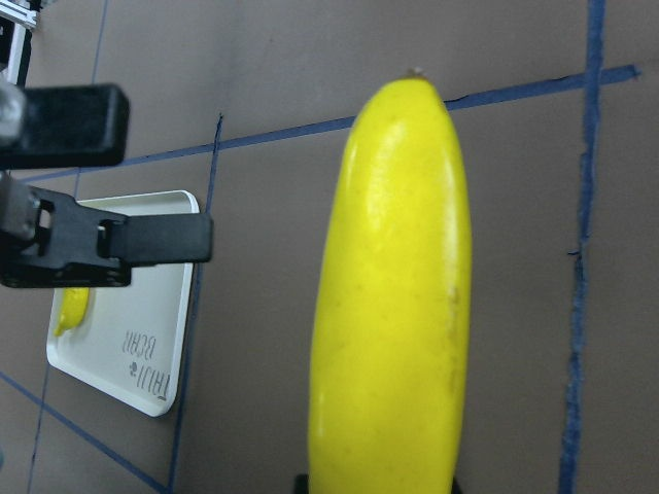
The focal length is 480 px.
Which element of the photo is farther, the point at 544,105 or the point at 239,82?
the point at 239,82

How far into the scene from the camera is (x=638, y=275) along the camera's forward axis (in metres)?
0.272

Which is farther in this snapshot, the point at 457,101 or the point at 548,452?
the point at 457,101

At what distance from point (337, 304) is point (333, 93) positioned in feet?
1.195

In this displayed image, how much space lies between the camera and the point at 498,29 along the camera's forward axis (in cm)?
34.8

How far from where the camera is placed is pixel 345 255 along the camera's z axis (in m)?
0.125

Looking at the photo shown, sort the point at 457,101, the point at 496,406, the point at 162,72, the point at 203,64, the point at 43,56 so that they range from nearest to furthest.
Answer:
the point at 496,406, the point at 457,101, the point at 203,64, the point at 162,72, the point at 43,56

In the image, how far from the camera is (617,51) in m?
0.295

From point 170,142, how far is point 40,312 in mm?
458

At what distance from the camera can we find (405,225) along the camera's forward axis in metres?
0.120

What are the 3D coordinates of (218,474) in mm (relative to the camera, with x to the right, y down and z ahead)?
(-114, 233, 482)

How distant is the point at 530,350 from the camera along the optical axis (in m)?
0.304

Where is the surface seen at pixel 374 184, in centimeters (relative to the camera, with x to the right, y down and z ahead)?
(1.1, -1.6, 12.5)

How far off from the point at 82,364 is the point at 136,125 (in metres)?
0.366

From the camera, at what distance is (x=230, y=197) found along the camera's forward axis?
53.4cm

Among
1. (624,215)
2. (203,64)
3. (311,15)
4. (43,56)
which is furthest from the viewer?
(43,56)

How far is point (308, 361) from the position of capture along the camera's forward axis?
427 millimetres

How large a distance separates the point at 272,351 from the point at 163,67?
455mm

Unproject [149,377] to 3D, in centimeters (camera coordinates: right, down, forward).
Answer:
(-22.4, 16.3, 58.8)

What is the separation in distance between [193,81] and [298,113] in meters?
0.218

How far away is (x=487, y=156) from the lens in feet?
1.117

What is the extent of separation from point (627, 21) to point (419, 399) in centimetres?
29.9

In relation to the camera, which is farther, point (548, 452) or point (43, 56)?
point (43, 56)
